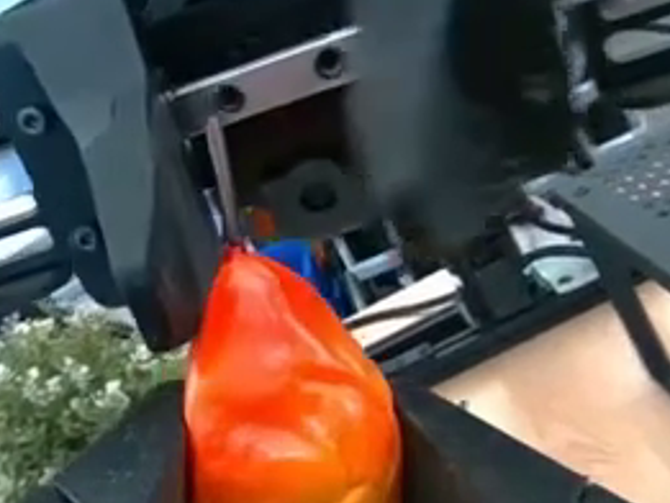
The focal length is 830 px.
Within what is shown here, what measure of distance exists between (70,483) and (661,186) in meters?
0.42

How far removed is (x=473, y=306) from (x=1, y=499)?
1.232ft

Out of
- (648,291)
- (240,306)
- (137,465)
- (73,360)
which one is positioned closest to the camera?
(137,465)

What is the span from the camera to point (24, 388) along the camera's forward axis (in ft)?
1.53

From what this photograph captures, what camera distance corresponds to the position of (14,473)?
45.7cm

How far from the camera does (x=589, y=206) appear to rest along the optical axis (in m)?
0.46

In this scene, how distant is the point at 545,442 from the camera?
21.00 inches

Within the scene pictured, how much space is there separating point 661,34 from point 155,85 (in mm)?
99

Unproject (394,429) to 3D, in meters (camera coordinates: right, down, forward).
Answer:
(0.006, 0.020, 0.095)

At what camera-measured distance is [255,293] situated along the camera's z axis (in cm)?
10.0

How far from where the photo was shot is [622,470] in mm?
484

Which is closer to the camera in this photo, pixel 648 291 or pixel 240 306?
pixel 240 306

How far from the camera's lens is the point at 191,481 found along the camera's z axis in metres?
0.09

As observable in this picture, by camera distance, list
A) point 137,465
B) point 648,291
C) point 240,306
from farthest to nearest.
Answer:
point 648,291
point 240,306
point 137,465

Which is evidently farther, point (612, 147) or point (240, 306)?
point (612, 147)

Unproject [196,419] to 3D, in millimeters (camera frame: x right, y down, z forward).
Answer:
(-16, 19, 90)

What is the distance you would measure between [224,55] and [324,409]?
0.303 ft

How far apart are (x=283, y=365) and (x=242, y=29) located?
88mm

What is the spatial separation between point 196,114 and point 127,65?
0.03 meters

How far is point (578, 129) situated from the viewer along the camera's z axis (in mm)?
151

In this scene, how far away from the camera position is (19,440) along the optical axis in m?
0.46

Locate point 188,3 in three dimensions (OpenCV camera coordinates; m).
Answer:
(-0.029, -0.048, 0.157)
